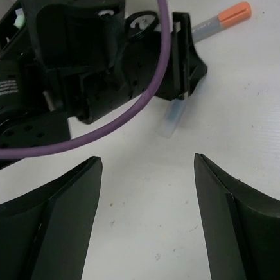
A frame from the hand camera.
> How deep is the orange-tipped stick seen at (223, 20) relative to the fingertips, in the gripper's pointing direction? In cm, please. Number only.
27.6
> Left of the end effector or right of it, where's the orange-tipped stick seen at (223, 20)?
right
